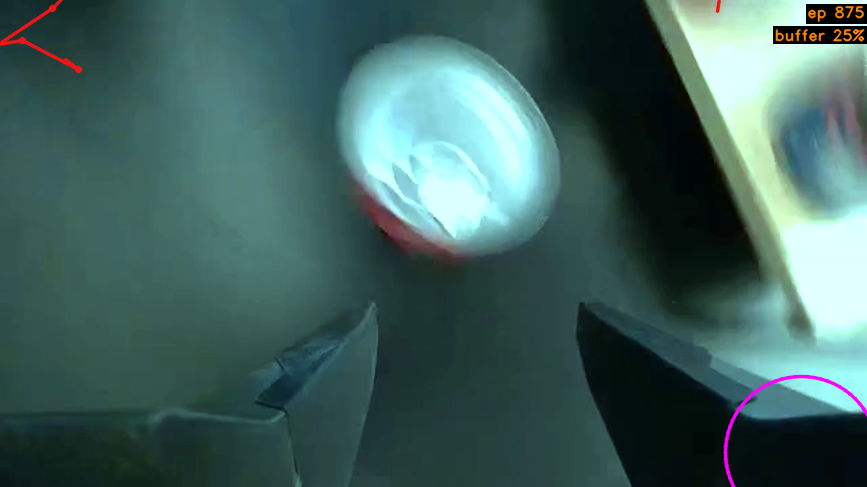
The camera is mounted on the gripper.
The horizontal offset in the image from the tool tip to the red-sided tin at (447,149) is 8 mm to the left.
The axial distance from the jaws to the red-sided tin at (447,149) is 95 mm.
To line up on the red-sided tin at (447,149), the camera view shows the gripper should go up.
